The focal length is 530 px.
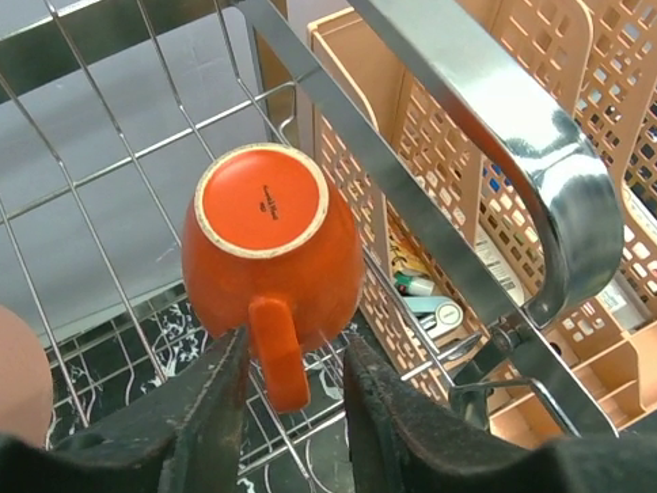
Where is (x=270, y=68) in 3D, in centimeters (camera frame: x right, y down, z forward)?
(-3.4, -10.3, 31.4)

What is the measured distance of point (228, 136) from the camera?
449 mm

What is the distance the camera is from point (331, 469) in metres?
0.479

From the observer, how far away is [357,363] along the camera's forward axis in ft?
0.387

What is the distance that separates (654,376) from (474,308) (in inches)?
15.99

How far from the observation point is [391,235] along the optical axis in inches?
20.34

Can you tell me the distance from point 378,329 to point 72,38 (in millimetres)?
370

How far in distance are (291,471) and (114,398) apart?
18.6 cm

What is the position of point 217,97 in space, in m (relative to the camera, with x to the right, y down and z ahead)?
(-0.084, -0.113, 0.407)

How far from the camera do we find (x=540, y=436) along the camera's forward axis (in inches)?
18.97

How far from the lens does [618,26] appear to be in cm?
43.0

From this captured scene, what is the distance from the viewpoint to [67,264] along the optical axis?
1.562 ft

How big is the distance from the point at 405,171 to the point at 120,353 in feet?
1.375

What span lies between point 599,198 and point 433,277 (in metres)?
0.397

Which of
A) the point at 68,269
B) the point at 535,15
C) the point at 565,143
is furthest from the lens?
the point at 68,269

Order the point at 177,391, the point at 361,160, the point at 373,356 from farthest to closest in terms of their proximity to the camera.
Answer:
the point at 361,160, the point at 373,356, the point at 177,391

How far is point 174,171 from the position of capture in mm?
449

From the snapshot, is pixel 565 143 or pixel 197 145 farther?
pixel 197 145

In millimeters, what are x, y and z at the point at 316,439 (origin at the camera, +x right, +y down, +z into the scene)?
(-11, 181, 491)

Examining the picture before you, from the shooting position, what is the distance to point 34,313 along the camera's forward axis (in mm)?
510

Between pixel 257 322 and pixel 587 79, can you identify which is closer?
pixel 257 322

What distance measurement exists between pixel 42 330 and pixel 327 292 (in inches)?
18.96

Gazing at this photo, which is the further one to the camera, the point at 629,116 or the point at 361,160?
the point at 629,116
